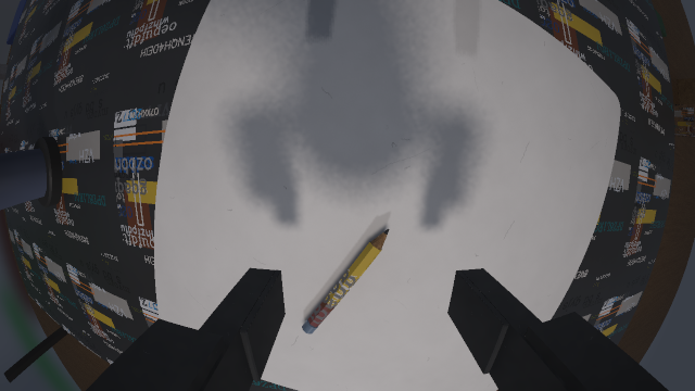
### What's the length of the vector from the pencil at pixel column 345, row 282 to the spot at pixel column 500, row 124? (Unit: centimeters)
15.1 cm.

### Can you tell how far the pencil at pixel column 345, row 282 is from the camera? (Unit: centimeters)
16.0 cm.

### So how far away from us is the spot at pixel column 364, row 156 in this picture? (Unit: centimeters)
15.4 cm.

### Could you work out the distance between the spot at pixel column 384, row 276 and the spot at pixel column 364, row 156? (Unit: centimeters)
8.3 cm.

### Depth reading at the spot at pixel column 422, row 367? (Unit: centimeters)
18.7 cm.

